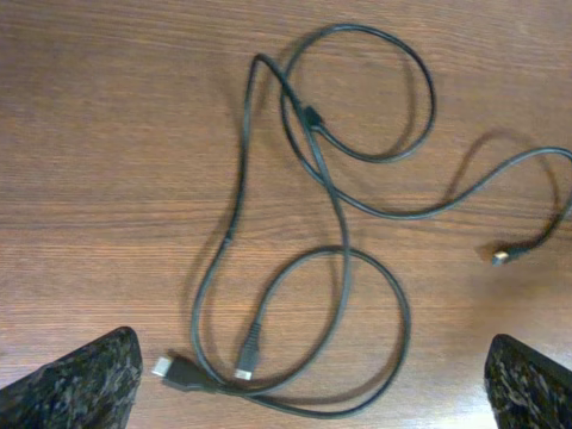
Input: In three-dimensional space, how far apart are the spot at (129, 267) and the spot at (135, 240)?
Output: roughly 2.3 cm
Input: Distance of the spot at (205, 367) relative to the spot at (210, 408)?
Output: roughly 3.4 cm
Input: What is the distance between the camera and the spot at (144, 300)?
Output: roughly 33.3 cm
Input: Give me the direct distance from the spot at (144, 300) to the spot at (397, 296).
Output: roughly 21.9 cm
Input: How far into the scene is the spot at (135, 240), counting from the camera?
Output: roughly 34.0 cm
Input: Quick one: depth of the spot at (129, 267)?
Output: roughly 33.6 cm
